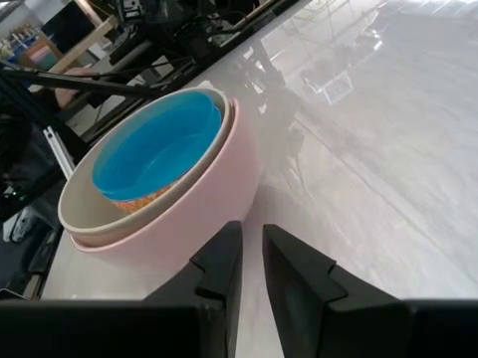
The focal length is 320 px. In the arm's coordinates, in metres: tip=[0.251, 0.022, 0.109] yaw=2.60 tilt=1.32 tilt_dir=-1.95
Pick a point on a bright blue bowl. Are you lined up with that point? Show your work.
Bright blue bowl: at (155, 149)
Going straight down, the gripper lands at: (353, 350)
Gap right in the picture ≈ -0.122 m
Gap up in the picture ≈ 0.213 m
Picture right, in the arm's axes = (cos(yaw), sin(yaw)) = (cos(2.60), sin(2.60)) = (-0.857, 0.516)
Picture up, in the arm's axes = (-sin(yaw), cos(yaw)) = (-0.516, -0.857)
Move = gap right · picture right + gap up · picture up = -0.122 · (-0.857, 0.516) + 0.213 · (-0.516, -0.857) = (-0.005, -0.245) m
Goal = tip + move = (0.251, 0.022) + (-0.005, -0.245) = (0.246, -0.223) m
Length of the move = √((-0.005)² + (-0.245)²) = 0.245 m
Lined up (within 0.02 m)? 0.245 ≥ 0.02, so no
